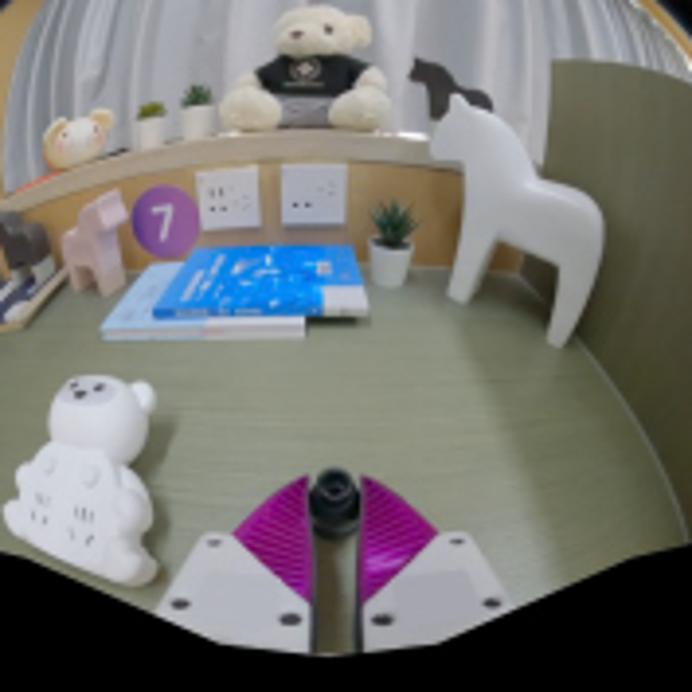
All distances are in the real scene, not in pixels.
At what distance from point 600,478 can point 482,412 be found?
133 mm

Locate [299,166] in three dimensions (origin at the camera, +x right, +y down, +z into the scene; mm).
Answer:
(-59, -235, 400)

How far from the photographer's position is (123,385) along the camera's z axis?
203mm

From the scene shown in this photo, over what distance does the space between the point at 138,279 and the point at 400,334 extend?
0.362 metres

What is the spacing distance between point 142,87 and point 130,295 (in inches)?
27.89

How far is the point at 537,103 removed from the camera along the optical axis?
68.9 cm

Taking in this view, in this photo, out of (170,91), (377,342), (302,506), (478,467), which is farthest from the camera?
(170,91)

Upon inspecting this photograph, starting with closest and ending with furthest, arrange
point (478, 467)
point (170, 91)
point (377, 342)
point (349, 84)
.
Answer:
point (478, 467)
point (377, 342)
point (349, 84)
point (170, 91)

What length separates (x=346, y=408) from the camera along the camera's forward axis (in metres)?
0.279

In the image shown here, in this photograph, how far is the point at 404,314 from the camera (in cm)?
39.9

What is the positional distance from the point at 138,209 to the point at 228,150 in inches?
6.43

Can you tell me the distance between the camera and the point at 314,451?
242 mm

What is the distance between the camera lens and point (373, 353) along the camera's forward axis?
338 millimetres

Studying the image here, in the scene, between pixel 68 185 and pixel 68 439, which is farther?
pixel 68 185

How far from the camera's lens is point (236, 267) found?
0.410 m

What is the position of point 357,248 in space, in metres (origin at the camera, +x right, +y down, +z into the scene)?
(0.018, -0.141, 0.481)

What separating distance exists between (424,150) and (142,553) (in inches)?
20.13

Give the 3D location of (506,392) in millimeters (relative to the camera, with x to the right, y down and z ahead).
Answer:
(154, 44, 300)

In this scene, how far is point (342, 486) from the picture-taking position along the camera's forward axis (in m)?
0.147

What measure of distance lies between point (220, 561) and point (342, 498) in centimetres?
7.0

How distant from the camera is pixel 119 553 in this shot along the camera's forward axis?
128 mm

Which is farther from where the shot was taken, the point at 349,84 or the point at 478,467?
the point at 349,84

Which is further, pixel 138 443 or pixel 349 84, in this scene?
pixel 349 84
